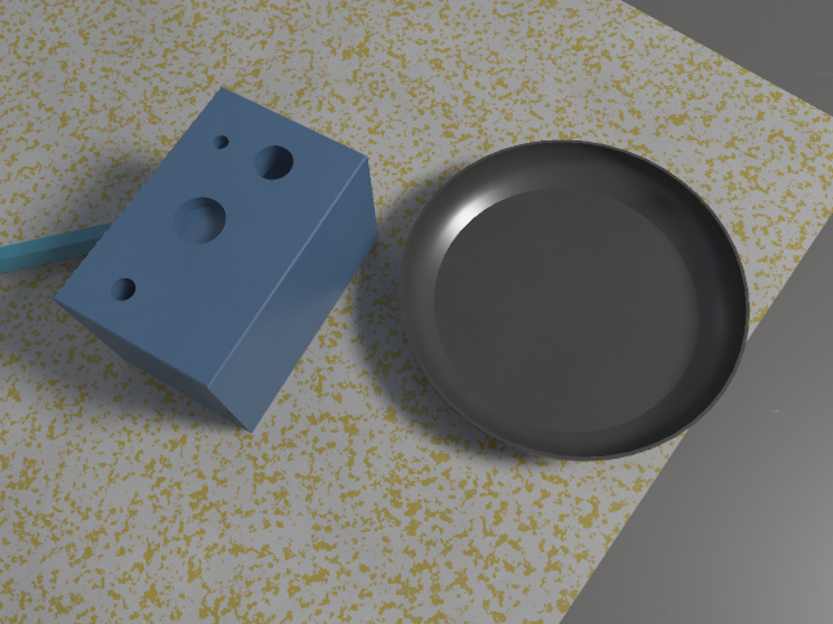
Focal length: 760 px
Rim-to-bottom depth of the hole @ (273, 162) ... 1.1 cm
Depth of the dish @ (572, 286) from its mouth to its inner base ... 1.3 cm
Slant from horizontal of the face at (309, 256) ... 90°
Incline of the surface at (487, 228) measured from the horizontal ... 0°
